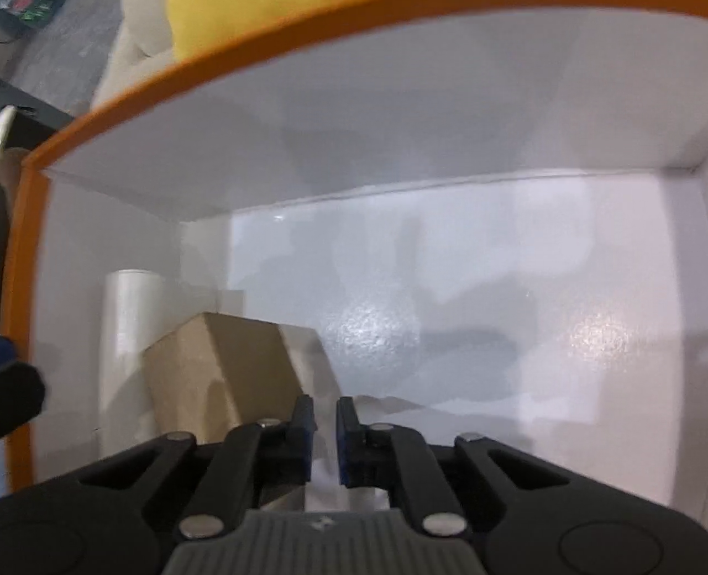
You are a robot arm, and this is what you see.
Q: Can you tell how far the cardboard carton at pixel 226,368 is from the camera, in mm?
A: Roughly 147 mm.
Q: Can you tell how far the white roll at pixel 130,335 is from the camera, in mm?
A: Roughly 156 mm.
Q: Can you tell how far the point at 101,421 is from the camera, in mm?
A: Roughly 155 mm.
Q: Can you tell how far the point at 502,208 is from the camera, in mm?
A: Roughly 163 mm.
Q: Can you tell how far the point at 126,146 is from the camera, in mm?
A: Roughly 128 mm.
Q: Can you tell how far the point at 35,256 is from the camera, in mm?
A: Roughly 133 mm.
